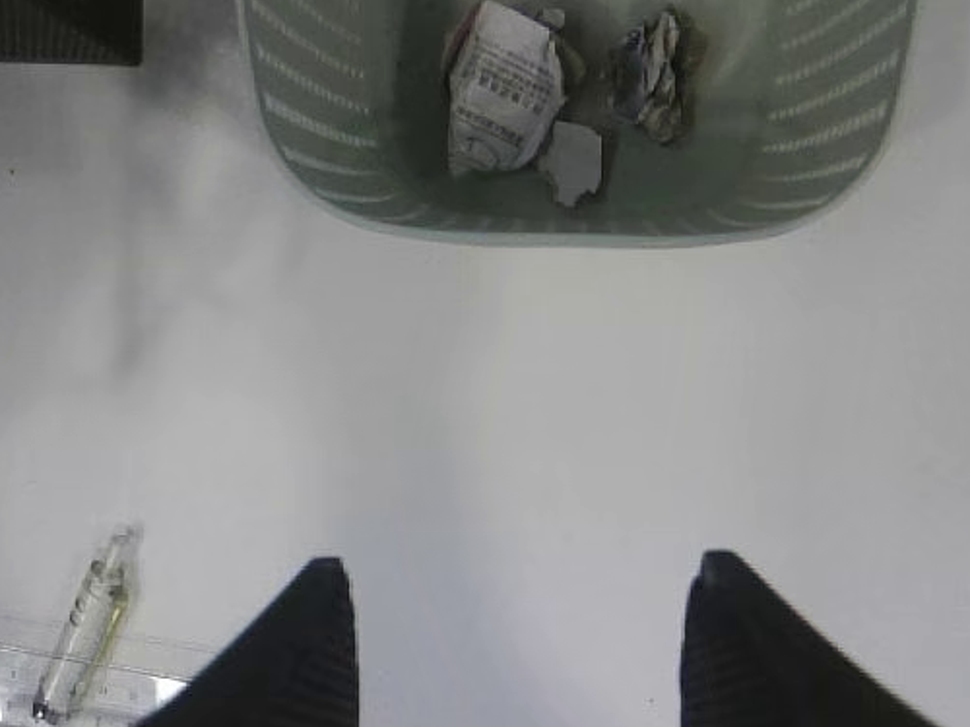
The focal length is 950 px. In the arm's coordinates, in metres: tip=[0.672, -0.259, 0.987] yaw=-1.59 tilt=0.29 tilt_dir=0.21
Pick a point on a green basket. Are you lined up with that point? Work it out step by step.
Green basket: pixel (809, 30)
Spot straight below the gripper: (540, 378)
Gap right in the image ~ 0.078 m
Gap up in the image ~ 0.105 m
Image right, in the arm's axes = (cos(yaw), sin(yaw)) = (cos(-1.59), sin(-1.59)) = (-0.019, -1.000)
Image up, in the arm's axes = (-sin(yaw), cos(yaw)) = (1.000, -0.019)
Move = gap right * image right + gap up * image up = 0.078 * (-0.019, -1.000) + 0.105 * (1.000, -0.019) = (0.104, -0.080) m
Goal = tip + move = (0.672, -0.259) + (0.104, -0.080) = (0.776, -0.339) m
Distance to move = sqrt(0.104**2 + (-0.080)**2) = 0.131 m
Lined up (within 0.02 m)? 0.131 >= 0.02, so no
